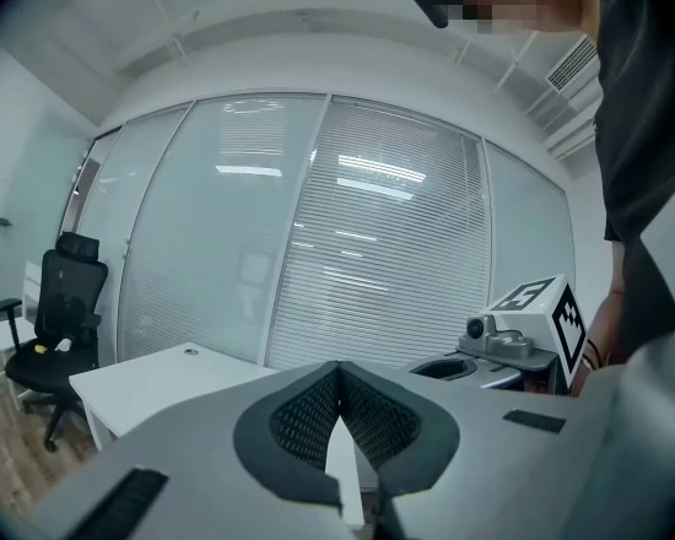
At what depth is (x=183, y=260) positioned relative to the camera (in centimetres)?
80.8

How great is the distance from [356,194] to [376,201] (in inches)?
4.03

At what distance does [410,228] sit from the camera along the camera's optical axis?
0.857m

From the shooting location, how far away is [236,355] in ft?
2.490

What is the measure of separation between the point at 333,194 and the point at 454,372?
0.875 metres

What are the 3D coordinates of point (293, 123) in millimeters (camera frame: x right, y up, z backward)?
(-254, 868, -916)

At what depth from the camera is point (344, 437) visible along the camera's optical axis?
0.406m

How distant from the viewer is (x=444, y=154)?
0.926m

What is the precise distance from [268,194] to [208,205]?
0.347 m

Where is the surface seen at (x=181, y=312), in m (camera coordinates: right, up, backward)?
(-0.808, -0.217, -0.776)

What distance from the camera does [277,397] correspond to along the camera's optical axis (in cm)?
6.5

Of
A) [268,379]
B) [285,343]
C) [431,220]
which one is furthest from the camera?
[431,220]

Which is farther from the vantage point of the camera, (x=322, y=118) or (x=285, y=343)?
(x=322, y=118)

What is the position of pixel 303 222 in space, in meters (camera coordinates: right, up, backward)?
(-0.157, 0.221, -0.844)

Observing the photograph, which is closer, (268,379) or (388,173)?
(268,379)

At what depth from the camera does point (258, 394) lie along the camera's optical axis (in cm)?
6.5

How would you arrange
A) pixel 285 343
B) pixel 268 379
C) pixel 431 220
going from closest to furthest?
pixel 268 379 → pixel 285 343 → pixel 431 220

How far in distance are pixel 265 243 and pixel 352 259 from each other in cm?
40.9

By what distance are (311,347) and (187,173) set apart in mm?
1229

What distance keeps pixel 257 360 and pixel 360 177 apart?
1.011 metres

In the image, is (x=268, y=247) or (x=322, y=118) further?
(x=322, y=118)

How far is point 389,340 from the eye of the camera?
79.1 centimetres

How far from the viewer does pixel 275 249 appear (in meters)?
0.821
